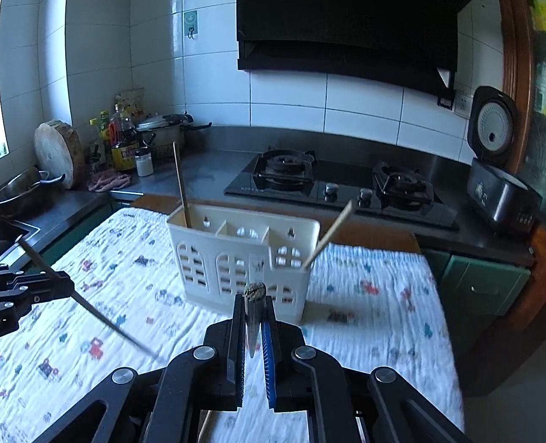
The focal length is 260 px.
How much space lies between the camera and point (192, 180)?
33.85 inches

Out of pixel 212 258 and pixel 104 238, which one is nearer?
pixel 212 258

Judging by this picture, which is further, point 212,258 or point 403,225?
point 403,225

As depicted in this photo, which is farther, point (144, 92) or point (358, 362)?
point (144, 92)

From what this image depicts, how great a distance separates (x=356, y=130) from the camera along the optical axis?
1.04 meters

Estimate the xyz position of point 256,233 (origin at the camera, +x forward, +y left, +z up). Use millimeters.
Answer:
(360, 22, -17)

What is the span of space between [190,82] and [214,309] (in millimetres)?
1099

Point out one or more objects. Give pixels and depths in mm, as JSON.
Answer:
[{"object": "white utensil caddy", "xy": [242, 263], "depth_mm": 311}]

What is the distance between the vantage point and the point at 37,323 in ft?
0.94

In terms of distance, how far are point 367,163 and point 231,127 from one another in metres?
0.62

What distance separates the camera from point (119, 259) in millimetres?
465

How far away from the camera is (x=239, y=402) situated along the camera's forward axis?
64 mm

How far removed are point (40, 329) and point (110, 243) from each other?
0.27 m

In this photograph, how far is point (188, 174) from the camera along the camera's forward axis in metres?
0.91

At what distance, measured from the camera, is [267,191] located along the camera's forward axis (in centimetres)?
79.1

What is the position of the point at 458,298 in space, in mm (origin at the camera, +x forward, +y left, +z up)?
(657, -604, -230)

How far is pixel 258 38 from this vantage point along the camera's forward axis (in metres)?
0.84

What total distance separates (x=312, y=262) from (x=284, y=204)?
463 mm
